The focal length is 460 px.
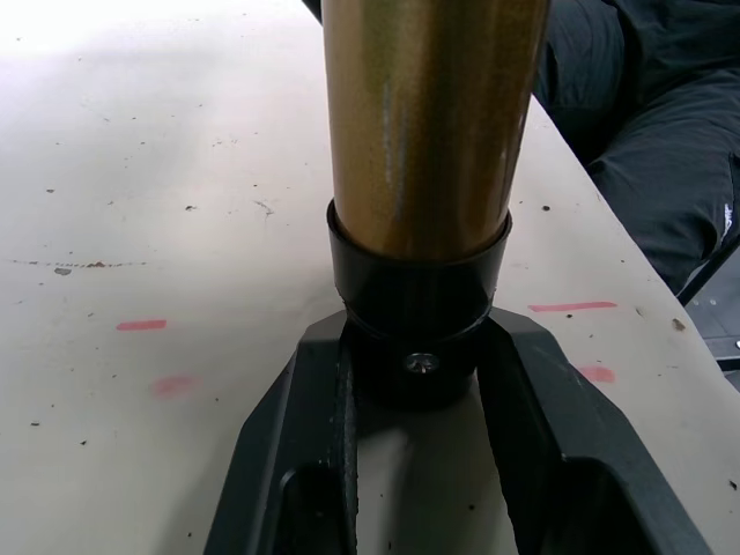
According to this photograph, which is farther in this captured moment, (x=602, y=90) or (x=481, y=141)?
(x=602, y=90)

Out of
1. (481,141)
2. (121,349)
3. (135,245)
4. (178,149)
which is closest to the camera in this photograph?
(481,141)

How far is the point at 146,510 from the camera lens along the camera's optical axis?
0.262 ft

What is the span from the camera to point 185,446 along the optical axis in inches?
3.45

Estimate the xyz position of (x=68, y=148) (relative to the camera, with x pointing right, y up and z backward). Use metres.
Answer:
(-0.104, 0.046, -0.157)

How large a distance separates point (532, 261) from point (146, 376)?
10.2cm

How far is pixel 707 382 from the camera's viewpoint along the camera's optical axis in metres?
0.101

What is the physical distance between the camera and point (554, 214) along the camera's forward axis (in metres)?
0.143

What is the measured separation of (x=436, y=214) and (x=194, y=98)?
155 mm

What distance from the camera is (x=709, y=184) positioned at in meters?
0.479

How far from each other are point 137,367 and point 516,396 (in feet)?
0.260

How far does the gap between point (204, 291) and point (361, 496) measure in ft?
0.204

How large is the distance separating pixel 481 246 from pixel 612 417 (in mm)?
30

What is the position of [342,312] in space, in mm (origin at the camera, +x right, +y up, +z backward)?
(-5, -6, -85)

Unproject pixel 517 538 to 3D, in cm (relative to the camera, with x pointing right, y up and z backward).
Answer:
(2.2, -3.9, -6.8)

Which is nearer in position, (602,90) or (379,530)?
(379,530)

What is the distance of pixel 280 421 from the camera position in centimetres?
6.4

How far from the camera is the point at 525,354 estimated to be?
0.071m

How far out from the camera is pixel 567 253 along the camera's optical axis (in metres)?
0.131

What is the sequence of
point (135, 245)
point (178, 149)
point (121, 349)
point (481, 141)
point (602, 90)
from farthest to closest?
1. point (602, 90)
2. point (178, 149)
3. point (135, 245)
4. point (121, 349)
5. point (481, 141)

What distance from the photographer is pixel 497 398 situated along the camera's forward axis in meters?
0.077

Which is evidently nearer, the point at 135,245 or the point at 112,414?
the point at 112,414

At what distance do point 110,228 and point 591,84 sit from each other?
2.261ft
